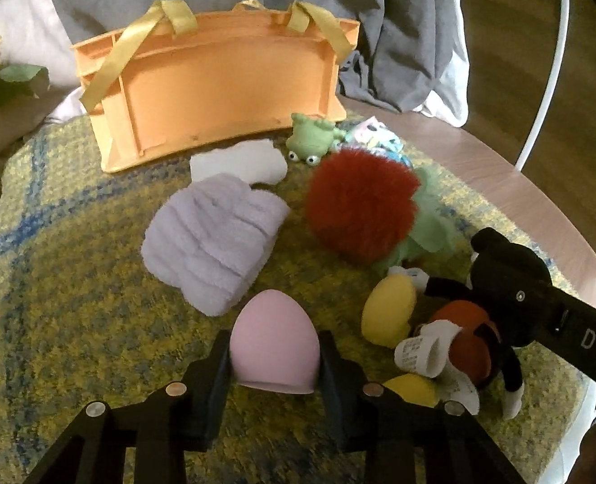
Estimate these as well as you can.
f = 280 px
what is distance of the surface at 402,53 to the camera
A rough figure will do. Spell it out.
Thirty-seven centimetres.
Camera-to-surface at 383,145 range? A rough figure will do. Spell it out.
Twenty-five centimetres.
Can you tell me whether the surface at 134,73 or the surface at 81,360 is closer to the camera?
The surface at 81,360.
So how far away from us is the surface at 270,95 in this picture? A rough figure will do. Spell it out.
Twenty-six centimetres.
